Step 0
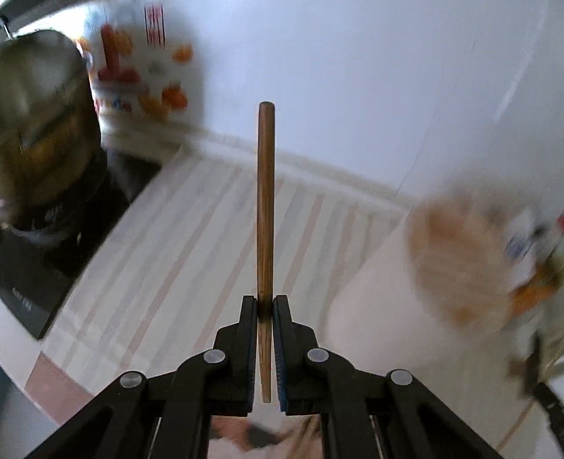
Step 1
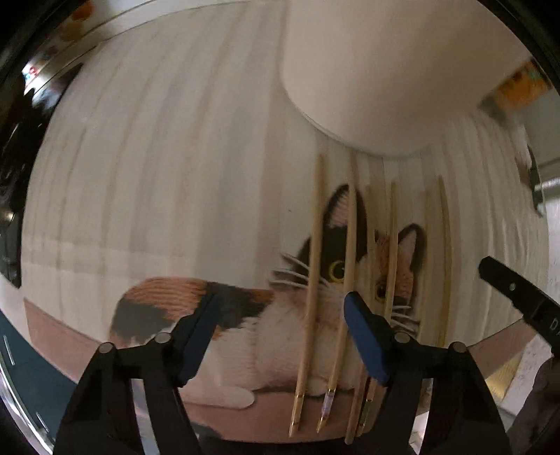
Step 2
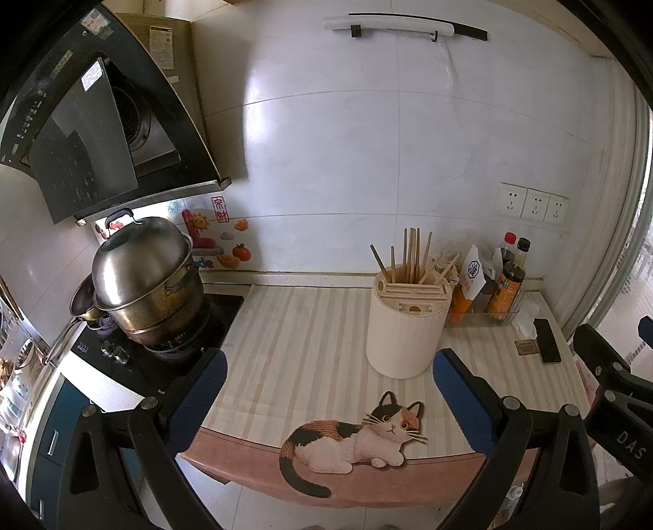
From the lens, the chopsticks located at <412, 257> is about 44.4 centimeters away.
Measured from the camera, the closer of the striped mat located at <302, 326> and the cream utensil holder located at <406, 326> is the cream utensil holder.
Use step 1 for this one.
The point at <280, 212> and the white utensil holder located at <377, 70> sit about 10.7 centimeters from each other.
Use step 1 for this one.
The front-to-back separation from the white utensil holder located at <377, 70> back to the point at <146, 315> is 5.4 centimeters.
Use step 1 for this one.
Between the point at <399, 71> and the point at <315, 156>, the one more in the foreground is the point at <399, 71>.
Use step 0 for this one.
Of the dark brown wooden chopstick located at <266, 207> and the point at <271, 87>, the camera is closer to the dark brown wooden chopstick located at <266, 207>.
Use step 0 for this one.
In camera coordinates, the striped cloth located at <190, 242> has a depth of 38.2 centimeters.
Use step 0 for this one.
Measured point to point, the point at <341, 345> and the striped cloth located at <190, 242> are 25.7 centimeters apart.
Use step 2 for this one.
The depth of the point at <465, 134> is 41.6 centimeters.
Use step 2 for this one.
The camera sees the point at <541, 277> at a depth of 60.9 centimeters.
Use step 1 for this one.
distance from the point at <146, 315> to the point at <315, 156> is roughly 17.3 centimeters
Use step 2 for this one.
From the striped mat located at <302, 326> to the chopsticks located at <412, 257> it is 31.7 centimeters.
